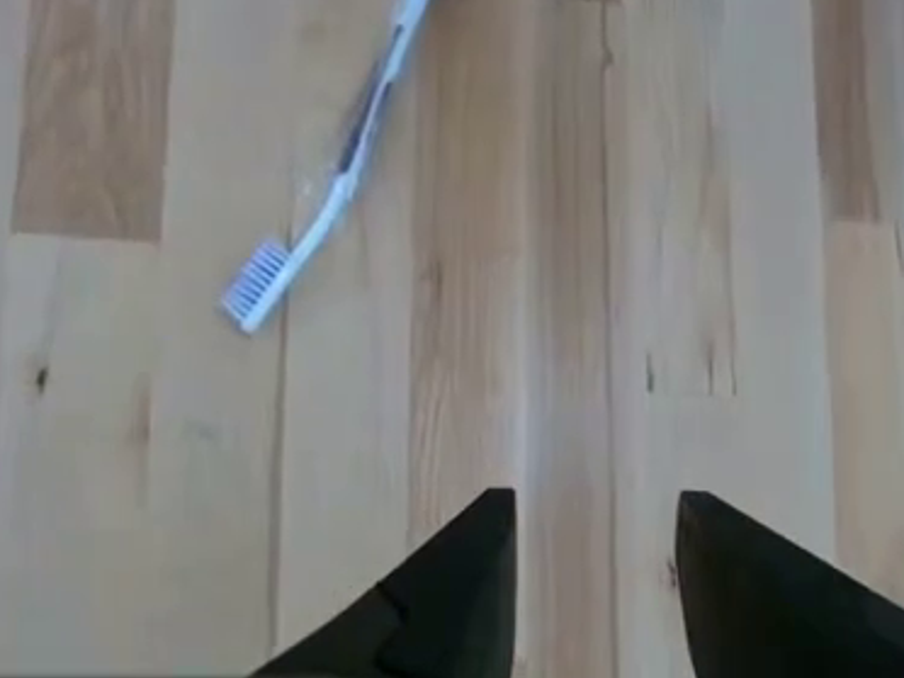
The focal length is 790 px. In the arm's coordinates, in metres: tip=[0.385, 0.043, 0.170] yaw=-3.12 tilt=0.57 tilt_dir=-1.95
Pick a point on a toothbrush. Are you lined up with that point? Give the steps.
Toothbrush: at (275, 263)
Going straight down, the gripper lands at: (427, 517)
Gap right in the picture ≈ -0.056 m
Gap up in the picture ≈ 0.085 m
Picture right, in the arm's axes = (cos(yaw), sin(yaw)) = (cos(-3.12), sin(-3.12)) = (-1.000, -0.022)
Picture up, in the arm's axes = (-sin(yaw), cos(yaw)) = (0.022, -1.000)
Move = gap right * picture right + gap up * picture up = -0.056 * (-1.000, -0.022) + 0.085 * (0.022, -1.000) = (0.058, -0.084) m
Target = tip + move = (0.385, 0.043) + (0.058, -0.084) = (0.443, -0.041) m
Length of the move = sqrt(0.058^2 + (-0.084)^2) = 0.102 m
Lined up (within 0.02 m)? 0.102 >= 0.02, so no
